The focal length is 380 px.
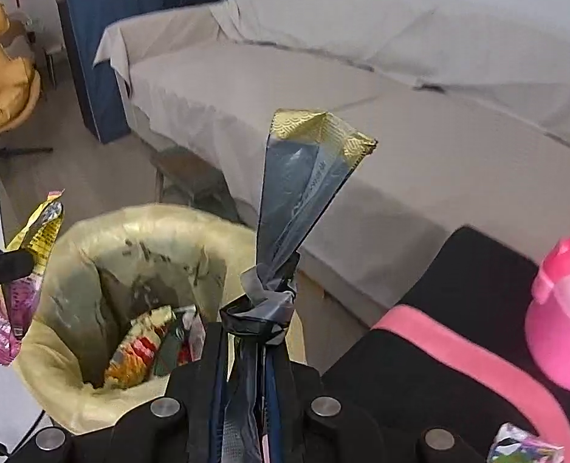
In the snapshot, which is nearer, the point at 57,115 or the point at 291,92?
the point at 291,92

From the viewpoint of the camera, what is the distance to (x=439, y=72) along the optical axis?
3.326 feet

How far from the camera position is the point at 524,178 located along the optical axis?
628mm

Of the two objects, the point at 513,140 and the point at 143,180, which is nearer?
the point at 513,140

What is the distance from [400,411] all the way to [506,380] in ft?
0.308

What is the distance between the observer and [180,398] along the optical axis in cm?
8.0

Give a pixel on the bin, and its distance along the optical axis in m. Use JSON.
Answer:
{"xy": [76, 288], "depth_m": 0.322}

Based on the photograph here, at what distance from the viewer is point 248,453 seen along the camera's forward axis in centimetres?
8.6

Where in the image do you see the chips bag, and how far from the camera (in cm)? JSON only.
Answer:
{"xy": [25, 294], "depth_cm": 20.7}

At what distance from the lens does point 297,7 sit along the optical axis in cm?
135.8

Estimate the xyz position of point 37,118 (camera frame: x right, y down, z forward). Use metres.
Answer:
(-1.837, -0.872, 2.273)

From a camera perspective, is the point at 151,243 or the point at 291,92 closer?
the point at 151,243

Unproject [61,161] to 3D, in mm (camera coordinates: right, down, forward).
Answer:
(-1162, -379, 1689)

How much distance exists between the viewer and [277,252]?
0.347 feet

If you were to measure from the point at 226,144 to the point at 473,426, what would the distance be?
0.889 metres

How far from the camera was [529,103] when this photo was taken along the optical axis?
0.819 metres

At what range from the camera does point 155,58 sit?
1455 millimetres

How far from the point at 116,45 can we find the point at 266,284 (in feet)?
5.614

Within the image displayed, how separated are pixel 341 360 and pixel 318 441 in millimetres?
211
